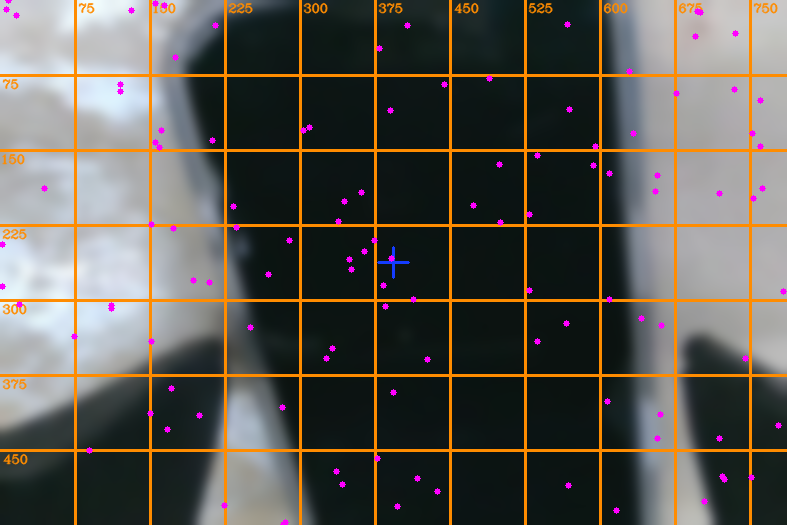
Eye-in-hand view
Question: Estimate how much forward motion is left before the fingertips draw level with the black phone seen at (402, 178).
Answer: around 2.6 centimeters

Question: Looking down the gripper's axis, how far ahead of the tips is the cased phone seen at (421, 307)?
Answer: around 1.4 centimeters

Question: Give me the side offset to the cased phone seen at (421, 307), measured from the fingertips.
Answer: left by 0.5 centimeters

